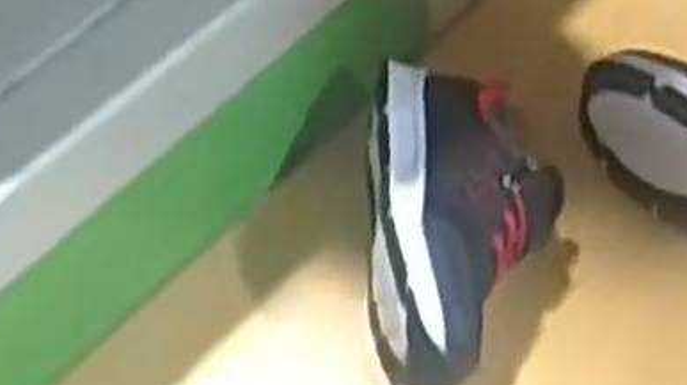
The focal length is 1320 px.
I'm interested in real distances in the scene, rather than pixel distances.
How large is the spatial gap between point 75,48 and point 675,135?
288mm

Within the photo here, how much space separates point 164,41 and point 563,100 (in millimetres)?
229

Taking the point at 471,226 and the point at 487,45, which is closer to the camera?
the point at 471,226

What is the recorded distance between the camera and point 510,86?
719 mm

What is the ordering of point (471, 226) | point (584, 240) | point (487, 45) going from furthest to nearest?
point (487, 45) → point (584, 240) → point (471, 226)

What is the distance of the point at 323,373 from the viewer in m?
0.636

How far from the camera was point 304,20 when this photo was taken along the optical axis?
0.657m

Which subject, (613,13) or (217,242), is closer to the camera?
(217,242)

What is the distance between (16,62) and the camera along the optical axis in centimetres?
60.0

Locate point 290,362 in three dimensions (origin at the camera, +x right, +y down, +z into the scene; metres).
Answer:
(-0.026, 0.082, 0.641)

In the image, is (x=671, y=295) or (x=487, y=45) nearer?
(x=671, y=295)

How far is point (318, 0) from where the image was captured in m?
0.658

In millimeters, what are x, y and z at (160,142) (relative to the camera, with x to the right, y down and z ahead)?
(-86, -23, 618)

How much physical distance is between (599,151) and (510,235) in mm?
100

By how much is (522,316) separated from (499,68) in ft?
0.514

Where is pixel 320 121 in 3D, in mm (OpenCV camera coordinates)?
(-13, -39, 720)

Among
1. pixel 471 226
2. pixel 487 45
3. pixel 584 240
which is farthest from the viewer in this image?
pixel 487 45

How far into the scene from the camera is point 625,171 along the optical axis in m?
0.681

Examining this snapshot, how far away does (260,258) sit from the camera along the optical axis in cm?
67.7

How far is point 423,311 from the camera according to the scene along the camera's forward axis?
0.569m

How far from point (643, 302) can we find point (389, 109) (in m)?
0.156

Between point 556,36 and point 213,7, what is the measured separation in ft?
0.758

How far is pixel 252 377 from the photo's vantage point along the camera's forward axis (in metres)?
0.636
